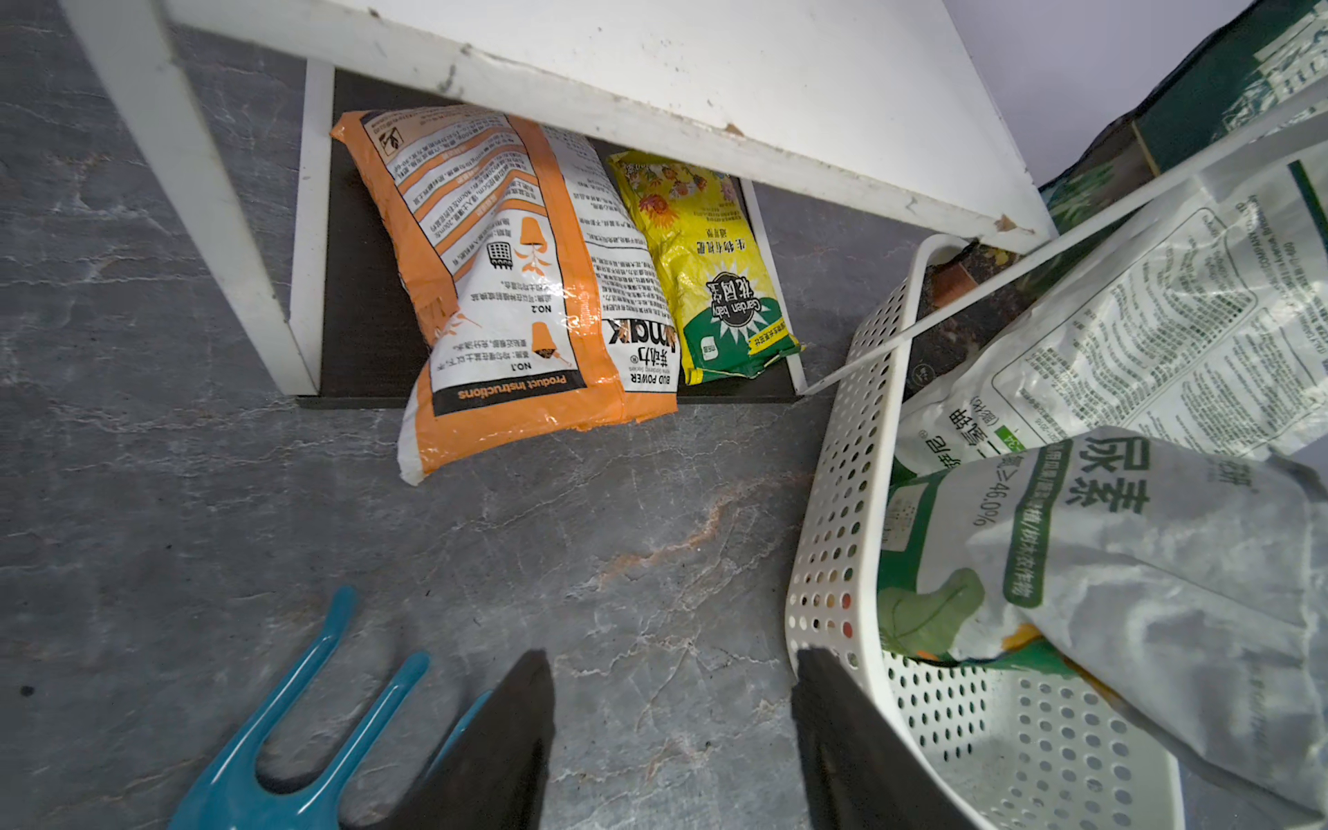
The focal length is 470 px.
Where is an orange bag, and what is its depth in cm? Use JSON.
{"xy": [523, 257], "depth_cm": 19.0}
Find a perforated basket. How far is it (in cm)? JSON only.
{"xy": [1021, 741], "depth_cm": 30.9}
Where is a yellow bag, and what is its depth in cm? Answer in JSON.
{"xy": [680, 200], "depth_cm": 28.5}
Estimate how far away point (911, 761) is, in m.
0.066
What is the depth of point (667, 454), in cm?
28.1
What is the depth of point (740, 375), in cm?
28.5
